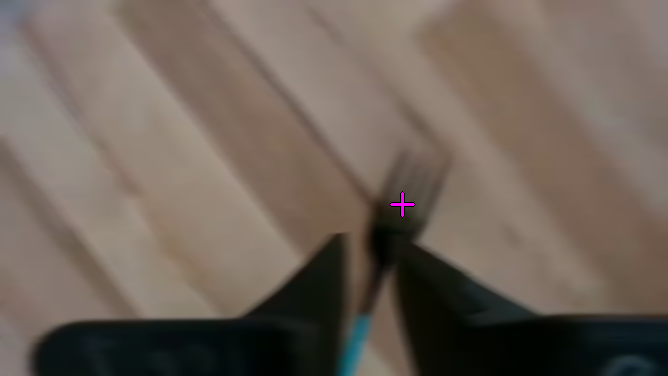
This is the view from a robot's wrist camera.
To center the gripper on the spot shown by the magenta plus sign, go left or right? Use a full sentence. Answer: With respect to the fingers, the spot shown by the magenta plus sign is located on the right.
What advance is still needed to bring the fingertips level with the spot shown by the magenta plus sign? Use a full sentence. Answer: Counting only the direction the gripper points, the spot shown by the magenta plus sign is ahead of the jaw tips by 4.5 cm.
